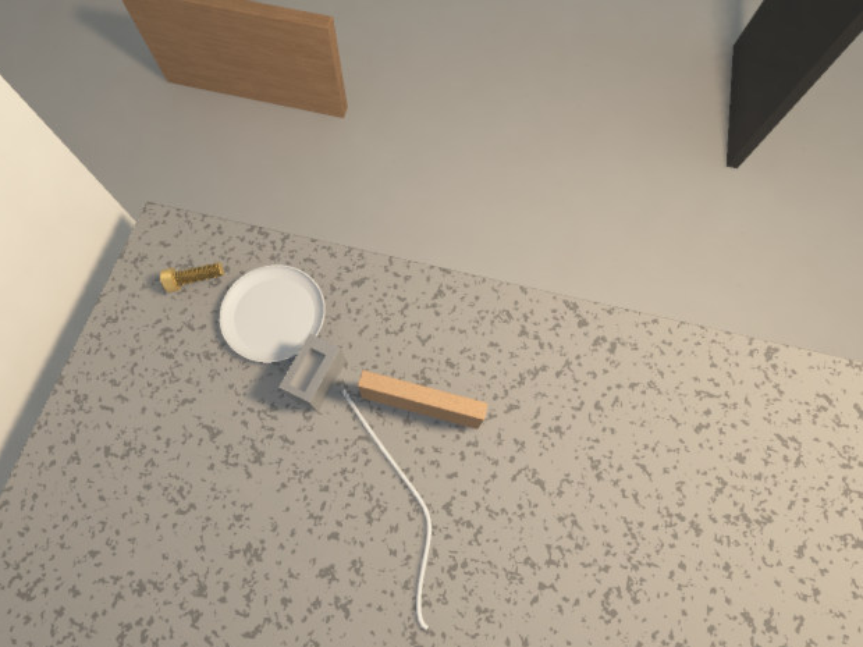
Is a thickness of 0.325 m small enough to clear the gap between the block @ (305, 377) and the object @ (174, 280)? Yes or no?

no

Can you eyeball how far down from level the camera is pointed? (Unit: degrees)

69 deg

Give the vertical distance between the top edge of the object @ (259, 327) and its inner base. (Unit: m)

0.011 m

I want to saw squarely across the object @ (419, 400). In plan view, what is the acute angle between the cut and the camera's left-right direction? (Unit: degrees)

80 deg

